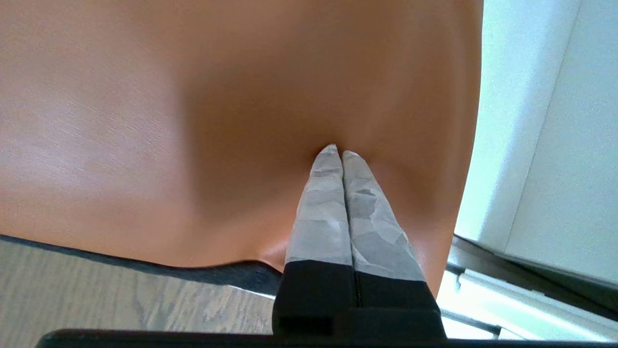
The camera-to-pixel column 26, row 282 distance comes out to 0.221m.
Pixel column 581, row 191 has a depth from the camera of 0.247m.
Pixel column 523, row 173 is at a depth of 0.281m.
